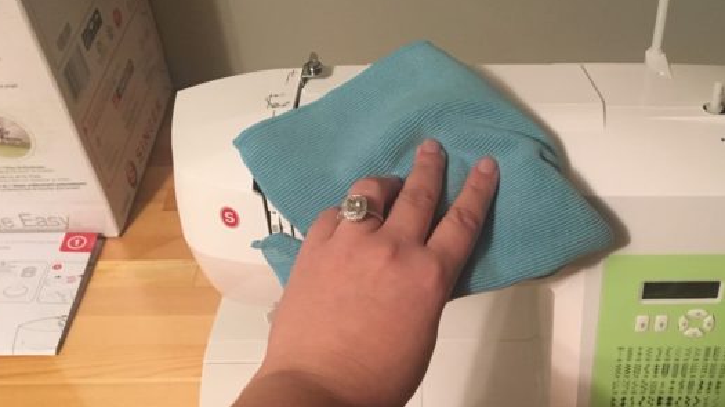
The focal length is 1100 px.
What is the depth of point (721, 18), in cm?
98.9
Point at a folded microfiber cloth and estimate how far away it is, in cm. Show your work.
Pixel: (390, 145)
Edges: (257, 123), (608, 225)
Span in the image = √((608 - 257)² + (225 - 123)²) = 366 px
Real span ≈ 20.9 cm
Distance from the camera = focal length × real span / span in the image = 1100 × 20.9 / 366 = 62.8 cm
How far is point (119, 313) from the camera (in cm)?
89.8
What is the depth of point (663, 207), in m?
0.64
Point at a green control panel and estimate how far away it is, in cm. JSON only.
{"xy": [675, 341], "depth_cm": 70.3}
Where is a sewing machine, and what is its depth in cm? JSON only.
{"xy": [571, 330], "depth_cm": 69.3}
